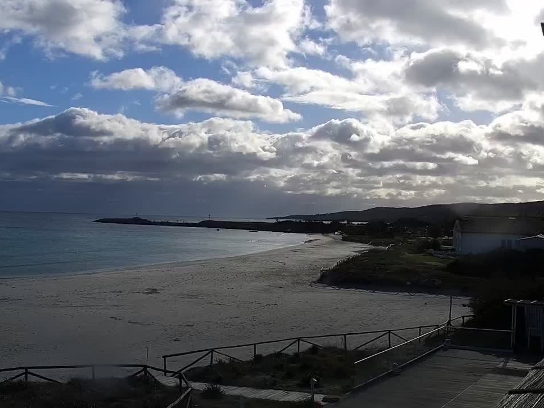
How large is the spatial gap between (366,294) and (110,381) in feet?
77.9

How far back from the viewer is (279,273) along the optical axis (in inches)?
1983

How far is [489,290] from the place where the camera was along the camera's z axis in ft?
77.3

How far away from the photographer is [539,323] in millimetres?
17226

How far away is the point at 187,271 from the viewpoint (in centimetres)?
5116

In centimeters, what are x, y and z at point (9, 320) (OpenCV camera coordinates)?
(-1175, 521, 2728)

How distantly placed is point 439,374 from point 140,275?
3611 centimetres

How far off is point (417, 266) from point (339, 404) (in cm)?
3614

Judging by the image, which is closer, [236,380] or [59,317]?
[236,380]

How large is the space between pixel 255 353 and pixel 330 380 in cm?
420

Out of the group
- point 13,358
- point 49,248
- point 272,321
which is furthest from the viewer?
point 49,248

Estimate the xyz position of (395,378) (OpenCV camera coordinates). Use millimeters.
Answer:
(2900, 4096, 14192)

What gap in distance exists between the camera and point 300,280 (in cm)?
4511

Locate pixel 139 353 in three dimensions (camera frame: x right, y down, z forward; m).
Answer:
(-4.54, 5.15, 20.89)

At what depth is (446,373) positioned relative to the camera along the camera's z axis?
579 inches

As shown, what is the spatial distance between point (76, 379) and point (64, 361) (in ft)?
13.7

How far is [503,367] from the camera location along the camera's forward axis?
1523cm

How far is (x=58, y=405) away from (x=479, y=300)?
53.2 feet

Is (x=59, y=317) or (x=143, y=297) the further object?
(x=143, y=297)

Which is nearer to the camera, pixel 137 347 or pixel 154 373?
pixel 154 373

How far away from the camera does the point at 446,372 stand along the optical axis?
14851 millimetres

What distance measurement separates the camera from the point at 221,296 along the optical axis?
117 ft

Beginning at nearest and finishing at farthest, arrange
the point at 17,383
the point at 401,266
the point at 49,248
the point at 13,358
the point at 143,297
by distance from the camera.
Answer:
the point at 17,383
the point at 13,358
the point at 143,297
the point at 401,266
the point at 49,248
